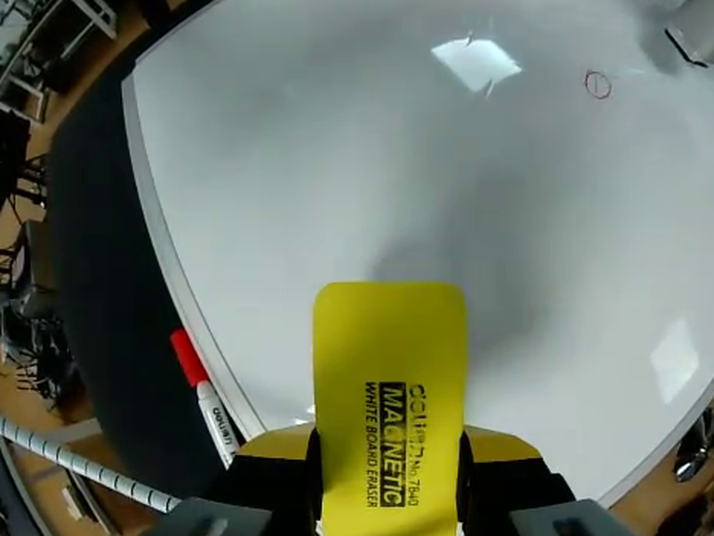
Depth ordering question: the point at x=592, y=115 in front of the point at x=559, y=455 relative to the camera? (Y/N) N
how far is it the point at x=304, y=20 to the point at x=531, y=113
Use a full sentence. The point at x=304, y=20 and the point at x=531, y=113 are 7.8 in apart.
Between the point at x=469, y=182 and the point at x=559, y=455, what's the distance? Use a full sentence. The point at x=469, y=182 and the point at x=559, y=455 are 6.9 in apart.
